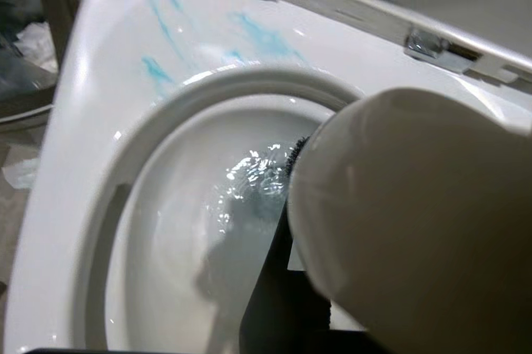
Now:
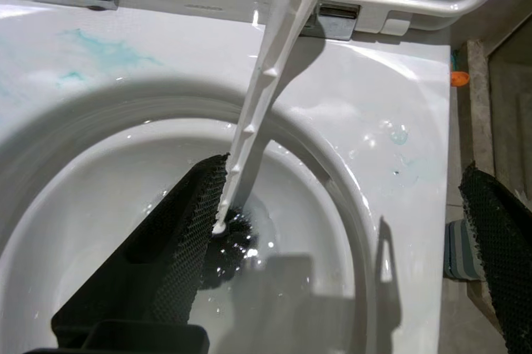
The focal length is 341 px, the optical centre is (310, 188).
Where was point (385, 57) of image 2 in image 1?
[483, 95]
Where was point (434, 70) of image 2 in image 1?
[521, 116]
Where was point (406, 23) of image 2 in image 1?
[515, 75]
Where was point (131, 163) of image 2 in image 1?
[242, 123]
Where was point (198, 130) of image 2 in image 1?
[305, 110]
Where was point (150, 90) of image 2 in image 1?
[287, 77]
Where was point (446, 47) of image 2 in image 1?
out of view
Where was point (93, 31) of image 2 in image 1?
[255, 18]
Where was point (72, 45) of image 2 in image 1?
[237, 26]
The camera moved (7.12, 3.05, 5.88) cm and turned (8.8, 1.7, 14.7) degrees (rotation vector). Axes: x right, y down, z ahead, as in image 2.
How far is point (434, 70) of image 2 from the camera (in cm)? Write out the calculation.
Match in image 1: (521, 116)
Lens distortion: small
Without the rotation = (521, 116) rotated by (-8.8, -1.7, -14.7) degrees = (484, 122)
Disparity in y = 122 - 70 = 52 px
Pixels from centre = 122 - 188 = -66 px
Depth = (focal length * move down - pixels from centre * move ahead) / disparity = (341 * 3.05 - (-66) * 5.88) / 52 = (1040.05 - (-388.08)) / 52 = 1428.13 / 52 = 27.5 cm
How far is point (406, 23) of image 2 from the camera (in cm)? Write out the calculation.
Match in image 1: (515, 75)
Lens distortion: small
Without the rotation = (515, 75) rotated by (-8.8, -1.7, -14.7) degrees = (466, 88)
Disparity in y = 88 - 23 = 65 px
Pixels from centre = 88 - 188 = -100 px
Depth = (focal length * move down - pixels from centre * move ahead) / disparity = (341 * 3.05 - (-100) * 5.88) / 65 = (1040.05 - (-588)) / 65 = 1628.05 / 65 = 25.0 cm
